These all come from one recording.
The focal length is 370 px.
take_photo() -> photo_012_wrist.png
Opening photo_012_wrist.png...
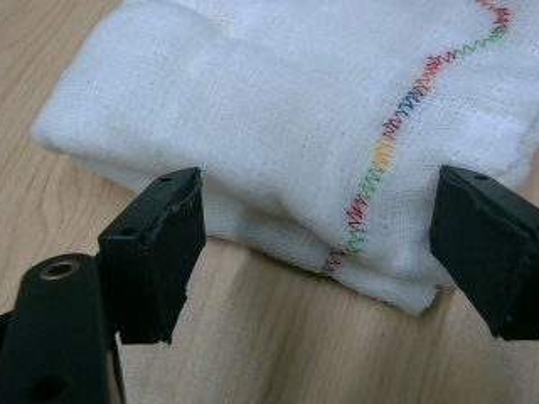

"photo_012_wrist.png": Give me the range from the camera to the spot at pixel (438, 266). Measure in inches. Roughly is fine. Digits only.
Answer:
3
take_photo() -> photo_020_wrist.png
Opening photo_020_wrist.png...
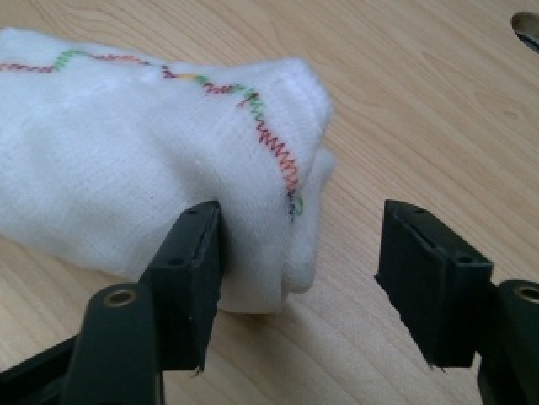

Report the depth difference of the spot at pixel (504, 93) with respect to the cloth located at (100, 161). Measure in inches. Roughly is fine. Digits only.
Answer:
5
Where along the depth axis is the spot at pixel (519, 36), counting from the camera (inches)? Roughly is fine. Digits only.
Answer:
11
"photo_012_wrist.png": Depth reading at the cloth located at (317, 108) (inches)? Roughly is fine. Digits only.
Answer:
4
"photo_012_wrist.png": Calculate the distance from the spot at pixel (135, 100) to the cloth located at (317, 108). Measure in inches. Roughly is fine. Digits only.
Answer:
2
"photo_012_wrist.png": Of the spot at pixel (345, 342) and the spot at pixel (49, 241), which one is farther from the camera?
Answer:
spot at pixel (49, 241)
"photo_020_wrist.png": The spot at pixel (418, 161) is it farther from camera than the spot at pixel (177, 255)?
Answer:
yes
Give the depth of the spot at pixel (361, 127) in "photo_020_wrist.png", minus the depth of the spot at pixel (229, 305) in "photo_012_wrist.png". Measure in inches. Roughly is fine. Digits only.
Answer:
3
